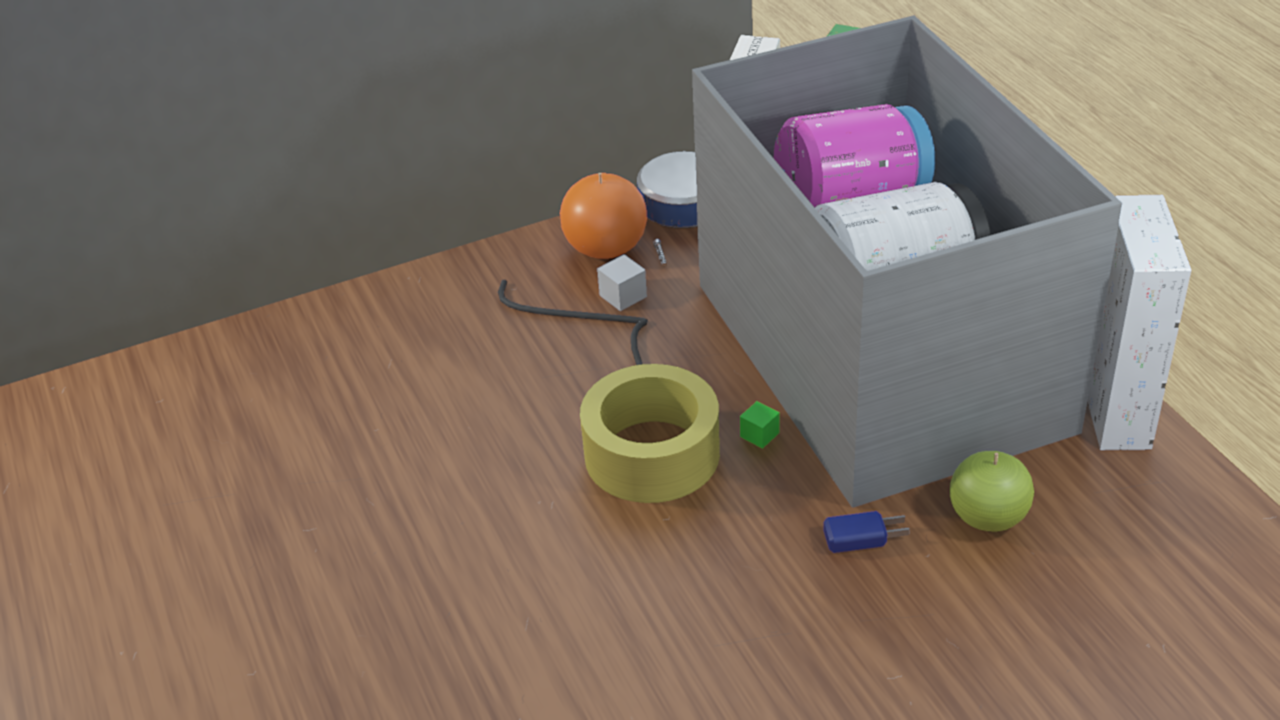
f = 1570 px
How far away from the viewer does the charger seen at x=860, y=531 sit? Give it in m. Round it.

~1.1 m

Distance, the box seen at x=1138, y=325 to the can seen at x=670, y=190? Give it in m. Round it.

~0.5 m

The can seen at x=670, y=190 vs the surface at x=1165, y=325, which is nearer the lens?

the surface at x=1165, y=325

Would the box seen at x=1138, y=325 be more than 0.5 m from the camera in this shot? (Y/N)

Y

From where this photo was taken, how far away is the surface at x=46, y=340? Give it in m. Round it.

~1.6 m

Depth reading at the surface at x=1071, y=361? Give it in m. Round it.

~1.2 m

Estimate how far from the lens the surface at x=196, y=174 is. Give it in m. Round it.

~1.6 m

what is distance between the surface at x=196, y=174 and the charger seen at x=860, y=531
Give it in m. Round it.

~0.8 m

